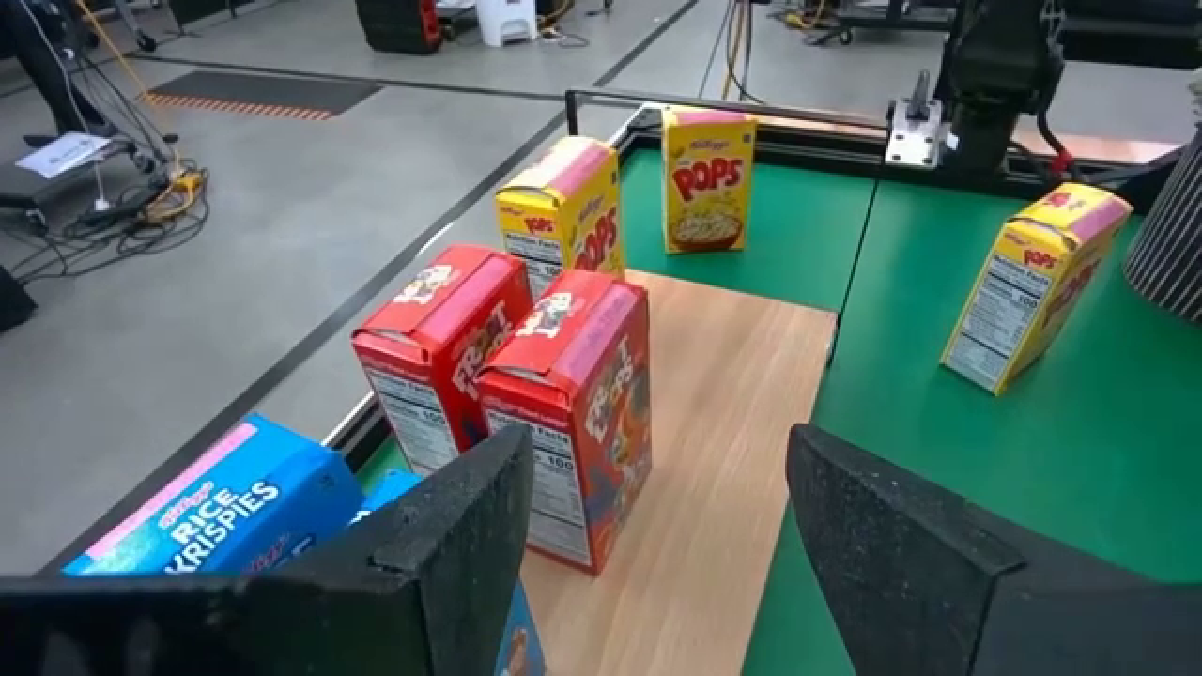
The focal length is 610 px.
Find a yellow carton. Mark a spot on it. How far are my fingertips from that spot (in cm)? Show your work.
Where the fingertips would meet: pixel (662, 450), depth ≈ 11.0 cm
Yellow carton: pixel (1054, 243), depth ≈ 34.1 cm
Ahead = object depth − fingertip depth = 34.1 − 11.0 = 23.1 cm
Right of the fingertips ≈ 24.3 cm
Down from the fingertips ≈ -7.6 cm
Straight-line distance = √(ahead² + right² + down²) = √(23.1² + 24.3² + (-7.6)²) = 34.4 cm
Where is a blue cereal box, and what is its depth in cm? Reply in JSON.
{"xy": [265, 496], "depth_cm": 18.4}
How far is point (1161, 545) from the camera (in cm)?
32.9
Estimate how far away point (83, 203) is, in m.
2.65
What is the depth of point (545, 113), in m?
3.08
